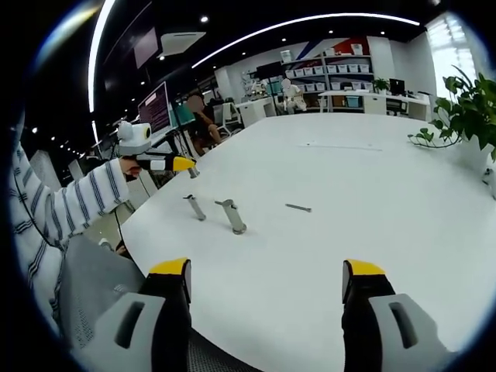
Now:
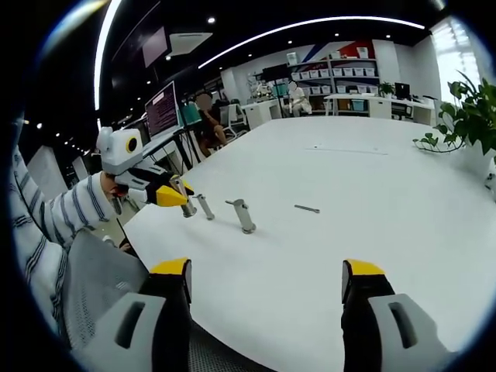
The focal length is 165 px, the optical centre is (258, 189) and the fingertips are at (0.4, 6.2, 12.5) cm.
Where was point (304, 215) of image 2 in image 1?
[296, 214]
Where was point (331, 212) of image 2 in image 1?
[323, 210]
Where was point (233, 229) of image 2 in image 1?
[224, 230]
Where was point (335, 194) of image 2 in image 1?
[328, 192]
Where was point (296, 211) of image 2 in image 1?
[287, 210]
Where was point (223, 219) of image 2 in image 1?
[214, 220]
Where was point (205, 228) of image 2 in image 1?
[197, 229]
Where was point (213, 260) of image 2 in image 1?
[207, 260]
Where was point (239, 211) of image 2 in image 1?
[228, 212]
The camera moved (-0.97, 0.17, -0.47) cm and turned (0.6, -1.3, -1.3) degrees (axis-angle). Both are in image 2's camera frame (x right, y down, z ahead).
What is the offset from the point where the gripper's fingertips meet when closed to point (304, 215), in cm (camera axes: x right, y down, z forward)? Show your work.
Match in image 1: (296, 214)
Lens distortion: small
With the camera's turn undone = (296, 214) rotated by (-0.6, 1.3, 1.3) degrees = (299, 217)
Disparity in x = 299 − 304 = -5 px, too small to triangulate
Depth by eye ≈ 29.3 cm
Right of the camera ≈ 8.5 cm
Down from the camera ≈ 4.7 cm
Offset = (right, down, depth) − fingertips = (8.5, 4.7, 29.3) − (0.4, 6.2, 12.5) = (8.1, -1.5, 16.8) cm
If I closed now, would that point be between the fingertips? no
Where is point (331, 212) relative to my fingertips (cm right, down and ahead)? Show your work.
Match in image 1: (323, 210)
Lens distortion: small
With the camera's turn undone = (323, 210) rotated by (-0.6, 1.3, 1.3) degrees = (327, 213)
Disparity in x = 327 − 331 = -4 px, too small to triangulate
Depth by eye ≈ 27.9 cm
Right of the camera ≈ 13.4 cm
Down from the camera ≈ 4.2 cm
Offset = (right, down, depth) − fingertips = (13.4, 4.2, 27.9) − (0.4, 6.2, 12.5) = (13.0, -2.0, 15.4) cm
If I closed now, would that point be between the fingertips? no
